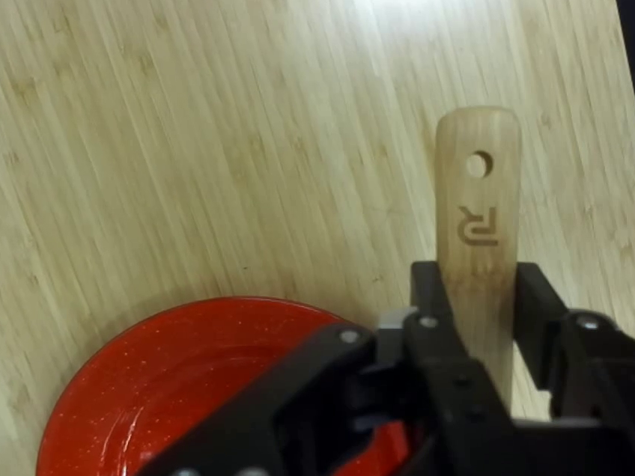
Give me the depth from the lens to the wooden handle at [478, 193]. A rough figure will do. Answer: 0.15m
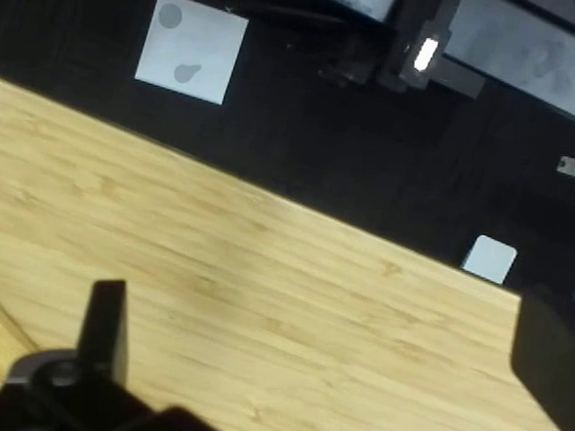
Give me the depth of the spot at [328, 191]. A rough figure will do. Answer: 1.31m
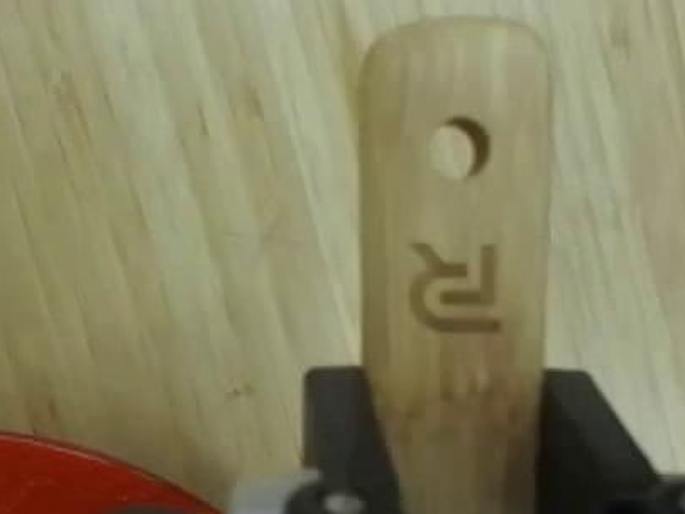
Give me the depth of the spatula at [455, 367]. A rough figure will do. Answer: 0.16m
